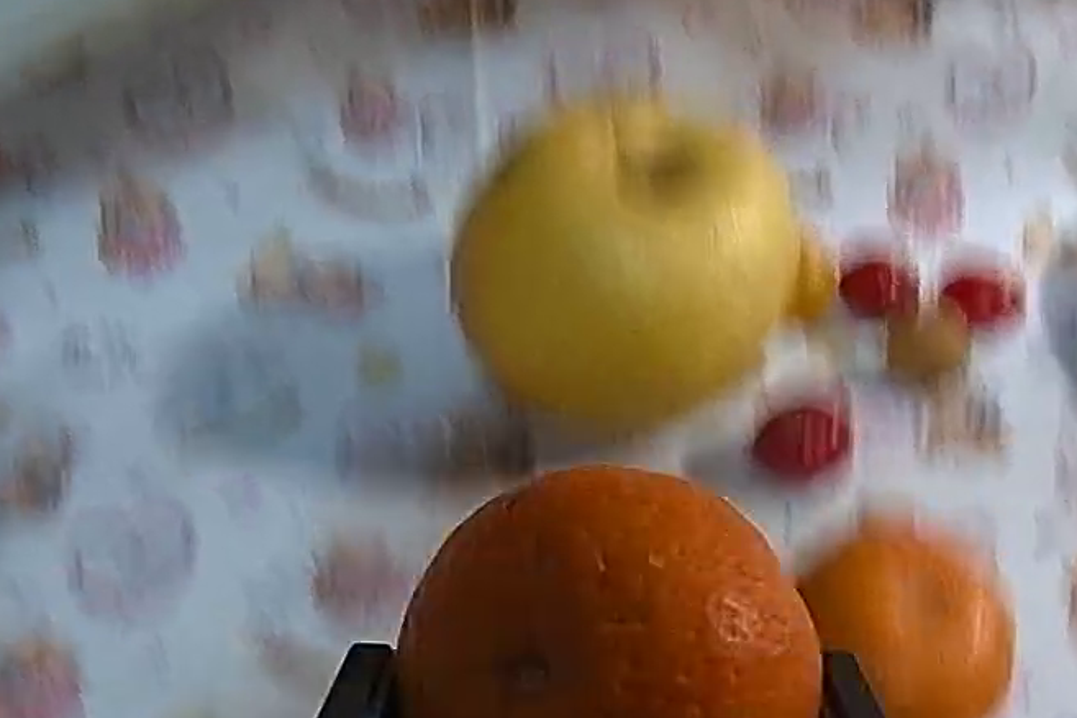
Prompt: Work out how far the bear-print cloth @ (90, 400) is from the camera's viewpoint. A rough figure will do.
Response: 28cm

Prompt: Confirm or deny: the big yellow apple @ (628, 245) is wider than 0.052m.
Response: yes

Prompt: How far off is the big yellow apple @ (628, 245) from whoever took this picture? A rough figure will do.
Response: 22cm

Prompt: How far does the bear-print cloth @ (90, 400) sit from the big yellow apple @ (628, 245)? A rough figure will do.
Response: 17cm

